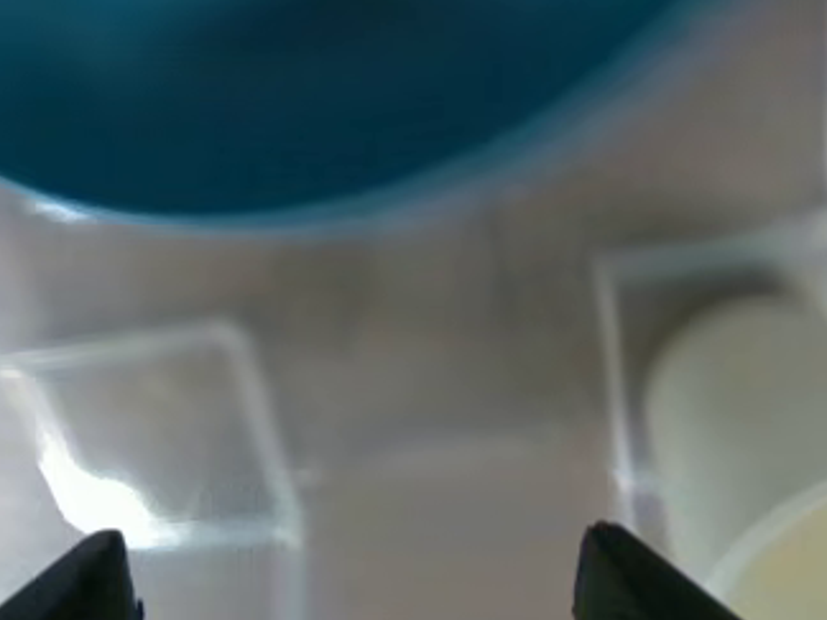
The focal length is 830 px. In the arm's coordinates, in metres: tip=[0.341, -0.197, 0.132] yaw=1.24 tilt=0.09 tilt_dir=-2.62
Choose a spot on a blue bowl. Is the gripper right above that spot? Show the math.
Blue bowl: at (218, 19)
Going straight down, the gripper lands at: (399, 206)
Offset right in the image ≈ -0.038 m
Offset up in the image ≈ 0.052 m
Image right, in the arm's axes = (cos(yaw), sin(yaw)) = (cos(1.24), sin(1.24)) = (0.325, 0.946)
Image up, in the arm's axes = (-sin(yaw), cos(yaw)) = (-0.946, 0.325)
Move = offset right × image right + offset up × image up = -0.038 × (0.325, 0.946) + 0.052 × (-0.946, 0.325) = (-0.062, -0.019) m
New position = tip + move = (0.341, -0.197) + (-0.062, -0.019) = (0.279, -0.216) m
Length of the move = √((-0.062)² + (-0.019)²) = 0.065 m
Lined up (within 0.02 m)? 0.065 ≥ 0.02, so no
